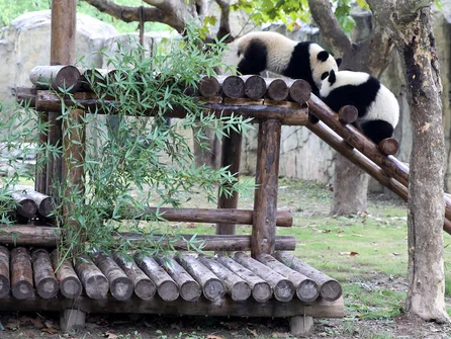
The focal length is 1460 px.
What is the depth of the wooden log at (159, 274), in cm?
917.2
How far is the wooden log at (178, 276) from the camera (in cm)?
920.3
